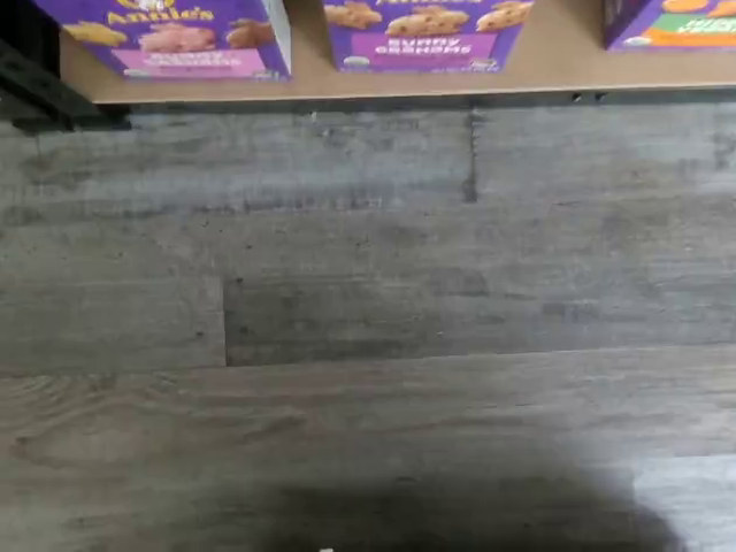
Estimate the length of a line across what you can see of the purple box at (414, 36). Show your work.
Real span ≈ 13.4 cm
Endpoints: (331, 36), (516, 36)
Apparent span = 516 - 331 = 185 px
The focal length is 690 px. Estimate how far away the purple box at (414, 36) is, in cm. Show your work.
Distance from the camera = focal length · real span / apparent span = 690 · 13.4 / 185 = 50.0 cm
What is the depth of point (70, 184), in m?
0.656
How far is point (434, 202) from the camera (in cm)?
64.7
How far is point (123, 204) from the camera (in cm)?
65.4
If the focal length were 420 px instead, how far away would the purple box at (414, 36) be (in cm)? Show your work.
Distance from the camera = focal length · real span / apparent span = 420 · 13.4 / 185 = 30.4 cm
